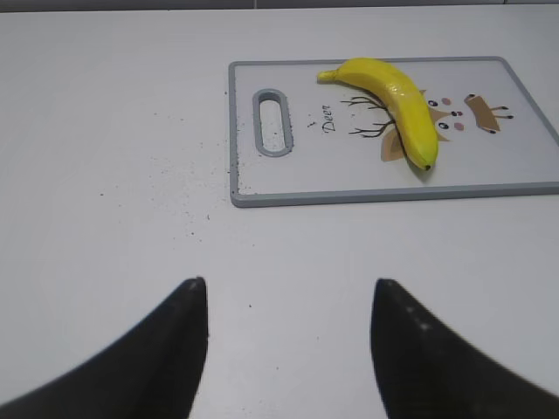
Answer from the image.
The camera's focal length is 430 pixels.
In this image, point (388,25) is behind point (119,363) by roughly 53.4 centimeters.
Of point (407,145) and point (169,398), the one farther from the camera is point (407,145).
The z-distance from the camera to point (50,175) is 43.9 centimeters.
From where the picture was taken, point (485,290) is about 35.9 centimeters away.
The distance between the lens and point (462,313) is 34.6 centimeters.
